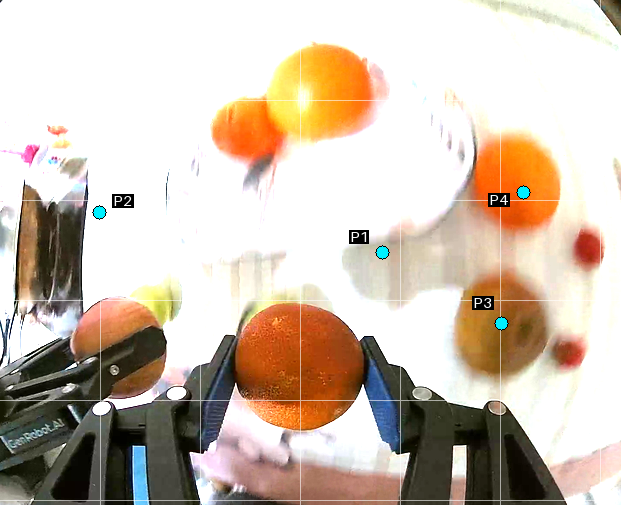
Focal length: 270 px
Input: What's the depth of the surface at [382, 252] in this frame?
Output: 8 in
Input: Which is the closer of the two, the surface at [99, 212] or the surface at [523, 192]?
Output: The surface at [523, 192]
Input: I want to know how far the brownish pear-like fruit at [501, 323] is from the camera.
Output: 5 in
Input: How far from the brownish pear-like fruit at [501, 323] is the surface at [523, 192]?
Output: 3 in
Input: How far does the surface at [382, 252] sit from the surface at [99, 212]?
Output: 18 in
